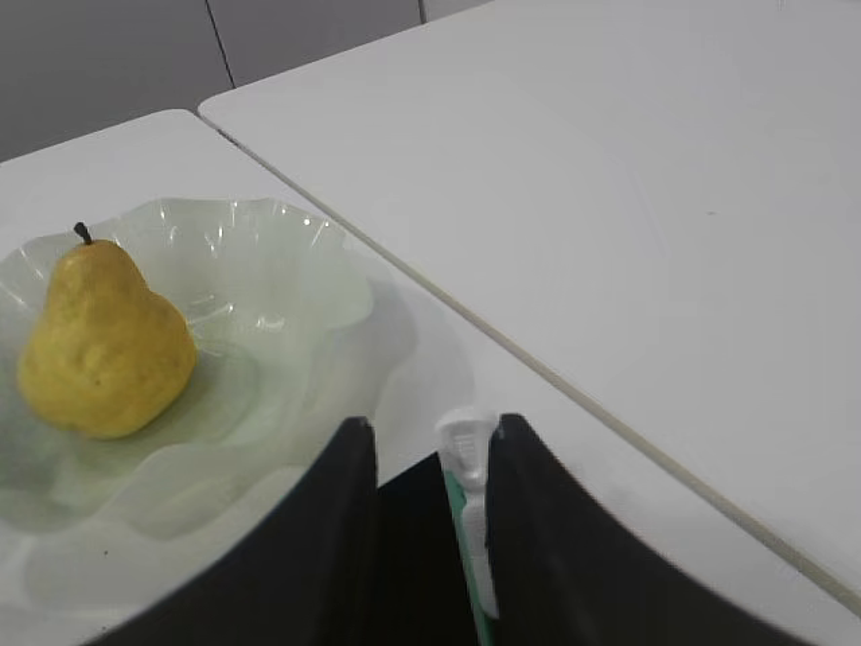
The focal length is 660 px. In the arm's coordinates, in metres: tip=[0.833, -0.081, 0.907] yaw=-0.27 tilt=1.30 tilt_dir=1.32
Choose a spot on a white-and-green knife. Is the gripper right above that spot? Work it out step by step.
White-and-green knife: pixel (467, 486)
Spot straight below the gripper: (445, 586)
Offset right in the picture ≈ 0.007 m
Offset up in the picture ≈ 0.013 m
Picture right, in the arm's axes = (cos(yaw), sin(yaw)) = (cos(-0.27), sin(-0.27)) = (0.964, -0.267)
Picture up, in the arm's axes = (-sin(yaw), cos(yaw)) = (0.267, 0.964)
Move = offset right · picture right + offset up · picture up = 0.007 · (0.964, -0.267) + 0.013 · (0.267, 0.964) = (0.010, 0.011) m
New position = tip + move = (0.833, -0.081) + (0.010, 0.011) = (0.843, -0.070) m
Distance to move = √(0.010² + 0.011²) = 0.015 m
Lined up (within 0.02 m)? 0.015 < 0.02, so yes
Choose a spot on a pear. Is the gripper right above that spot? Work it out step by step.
Pear: pixel (106, 353)
Spot straight below the gripper: (445, 586)
Offset right in the picture ≈ -0.145 m
Offset up in the picture ≈ 0.132 m
Picture right, in the arm's axes = (cos(yaw), sin(yaw)) = (cos(-0.27), sin(-0.27)) = (0.964, -0.267)
Picture up, in the arm's axes = (-sin(yaw), cos(yaw)) = (0.267, 0.964)
Move = offset right · picture right + offset up · picture up = -0.145 · (0.964, -0.267) + 0.132 · (0.267, 0.964) = (-0.105, 0.166) m
New position = tip + move = (0.833, -0.081) + (-0.105, 0.166) = (0.728, 0.085) m
Distance to move = √((-0.105)² + 0.166²) = 0.196 m
Lined up (within 0.02 m)? 0.196 ≥ 0.02, so no
